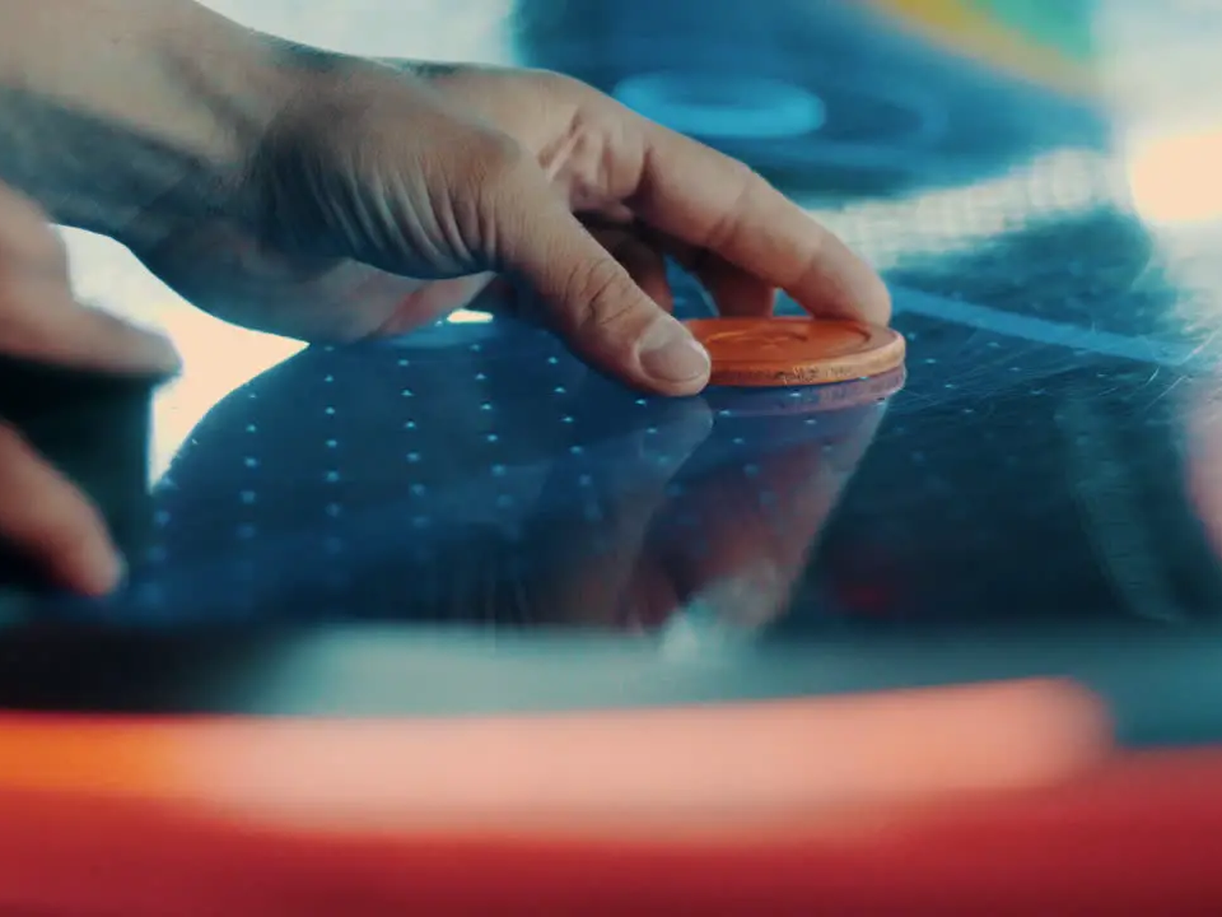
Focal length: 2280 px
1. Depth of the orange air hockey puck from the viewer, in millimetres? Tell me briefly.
Maybe 692 mm.
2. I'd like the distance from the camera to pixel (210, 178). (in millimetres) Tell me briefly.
Pixel (210, 178) sits about 700 mm away.
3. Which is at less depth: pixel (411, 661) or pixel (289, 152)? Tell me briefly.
Pixel (411, 661), I think.
